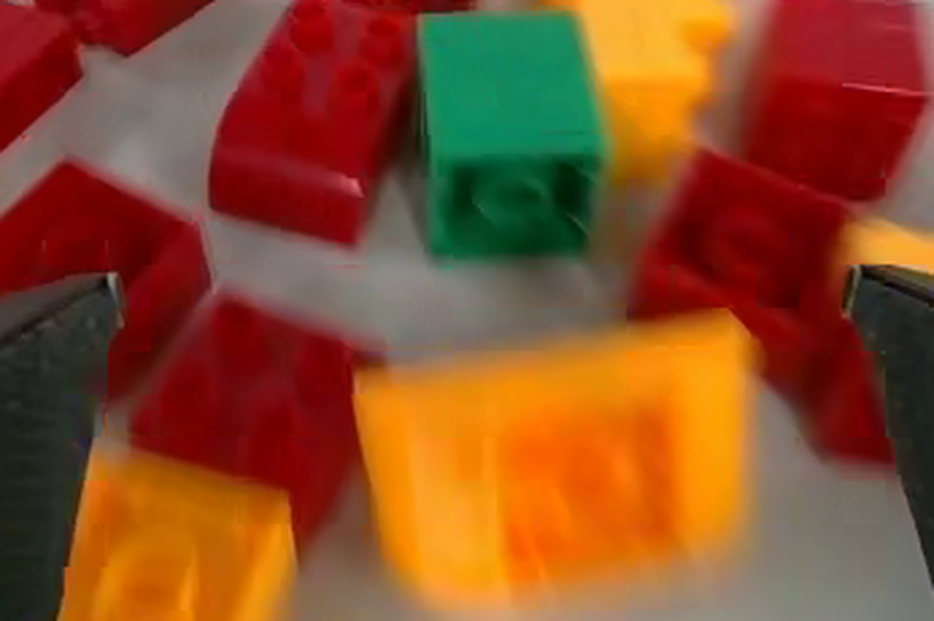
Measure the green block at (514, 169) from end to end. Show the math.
Actual size ≈ 4.2 cm
Endpoints: (509, 14), (518, 254)
Size in the image = √((518 − 509)² + (254 − 14)²) = 240 px
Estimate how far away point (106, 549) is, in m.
0.131
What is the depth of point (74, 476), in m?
0.090
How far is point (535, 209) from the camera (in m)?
0.178
